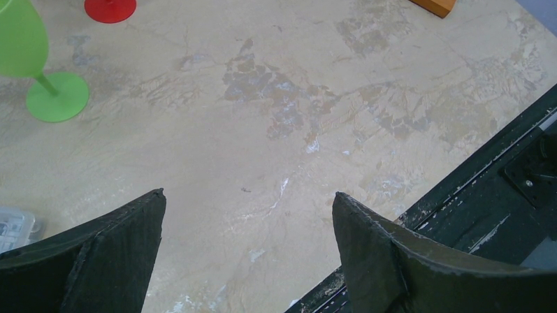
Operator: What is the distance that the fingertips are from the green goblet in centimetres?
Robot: Roughly 26.7 centimeters
